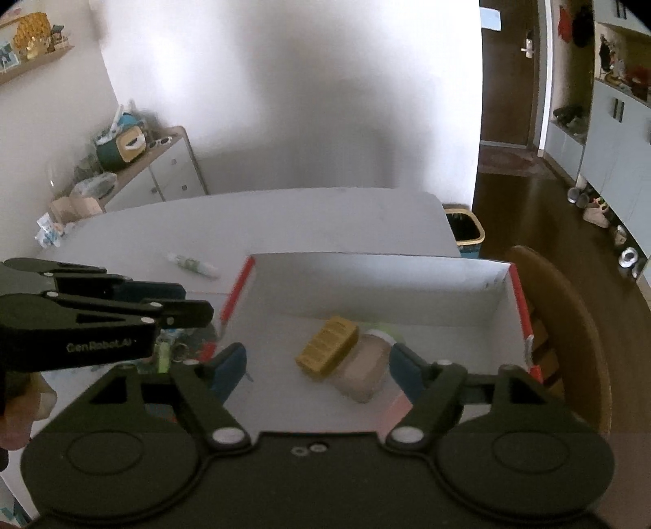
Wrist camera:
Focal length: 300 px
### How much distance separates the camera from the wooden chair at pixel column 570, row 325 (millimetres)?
about 273 millimetres

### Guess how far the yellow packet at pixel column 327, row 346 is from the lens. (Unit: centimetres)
about 30.8 centimetres

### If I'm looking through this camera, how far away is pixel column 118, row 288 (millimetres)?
about 177 millimetres

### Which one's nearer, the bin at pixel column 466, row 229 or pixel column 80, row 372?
pixel column 80, row 372

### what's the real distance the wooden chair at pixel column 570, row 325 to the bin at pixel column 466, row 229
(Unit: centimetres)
about 98.6 centimetres

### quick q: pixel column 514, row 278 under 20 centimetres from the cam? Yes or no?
no

